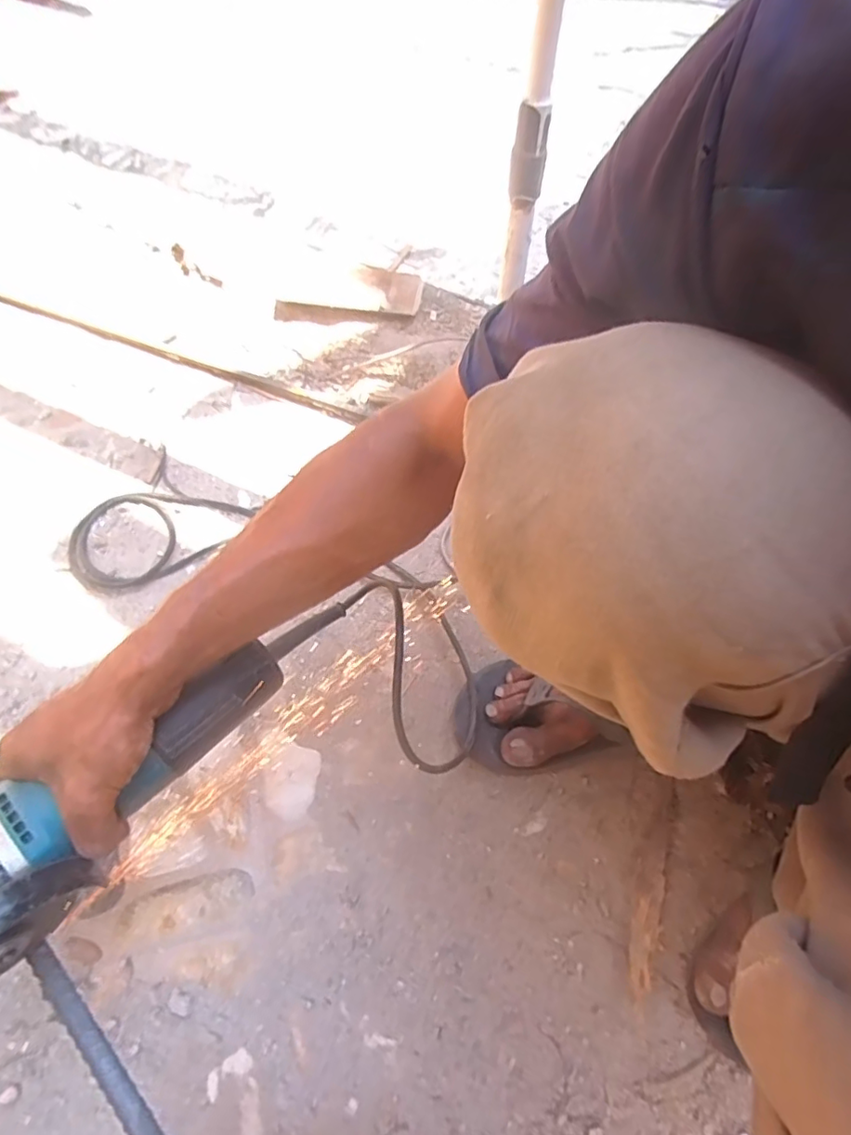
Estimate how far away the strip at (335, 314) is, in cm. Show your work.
Endpoints: (274, 309), (407, 321)
Real size ≈ 19.0 cm
Size in pixels = √((407 - 274)² + (321 - 309)²) = 134 px
Focal length ≈ 560 px
Depth = focal length × real size / size in pixels = 560 × 19.0 / 134 = 79.4 cm
